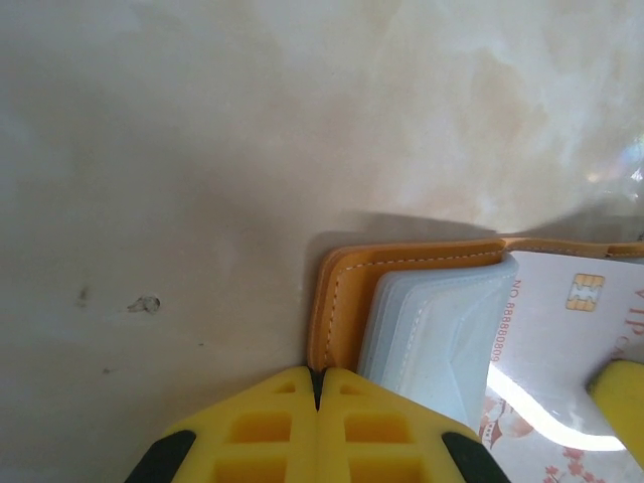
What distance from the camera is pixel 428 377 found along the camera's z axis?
0.09 meters

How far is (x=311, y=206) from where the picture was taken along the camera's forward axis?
80 millimetres

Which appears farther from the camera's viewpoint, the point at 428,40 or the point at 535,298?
the point at 535,298

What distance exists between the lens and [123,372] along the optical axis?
0.238 ft

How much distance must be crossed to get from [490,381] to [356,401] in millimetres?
66

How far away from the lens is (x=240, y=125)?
0.07m

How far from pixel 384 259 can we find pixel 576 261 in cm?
6.1

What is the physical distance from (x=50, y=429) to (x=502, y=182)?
114mm

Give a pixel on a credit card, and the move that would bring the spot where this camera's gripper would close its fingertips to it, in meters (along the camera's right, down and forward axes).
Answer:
[558,343], offset (0.072, -0.005, 0.024)

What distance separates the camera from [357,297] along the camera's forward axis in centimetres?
8.8

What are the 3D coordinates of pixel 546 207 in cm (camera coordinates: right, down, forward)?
(6.9, -1.1, 11.7)

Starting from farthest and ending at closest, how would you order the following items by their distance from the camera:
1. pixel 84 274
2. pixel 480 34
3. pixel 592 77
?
pixel 592 77, pixel 480 34, pixel 84 274

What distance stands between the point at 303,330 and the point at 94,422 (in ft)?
0.14

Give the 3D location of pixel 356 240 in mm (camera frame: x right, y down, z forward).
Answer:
(9, -1, 88)

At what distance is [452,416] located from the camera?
10.5 centimetres

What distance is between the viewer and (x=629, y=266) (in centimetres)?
11.0

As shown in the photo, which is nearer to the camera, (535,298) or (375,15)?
(375,15)

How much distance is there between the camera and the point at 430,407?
9.9 centimetres
